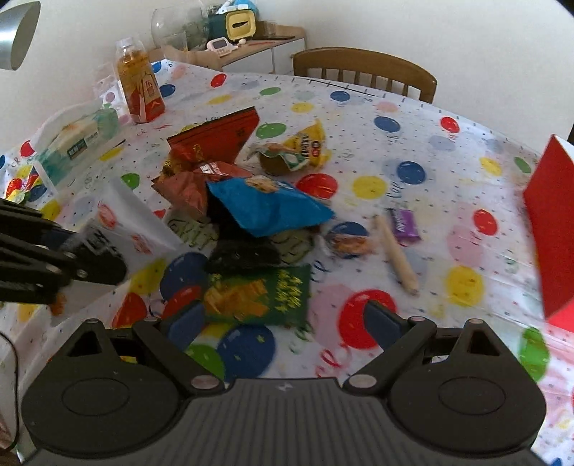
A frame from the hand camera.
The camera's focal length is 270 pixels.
To find the purple bar in the image after spotting the tea bottle at (x=138, y=85), should I look left or right? Return JSON.
Answer:
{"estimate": "right"}
Which is more likely to get stuck when fed through a small hole, the green bag at (x=258, y=293) or the purple bar? Return JSON.
Answer:
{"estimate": "the green bag"}
To push the tissue pack at (x=75, y=143) off the nearer of the photo's left and right edges, which side of it do I poke, left or right? Return JSON.
Answer:
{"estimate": "right"}
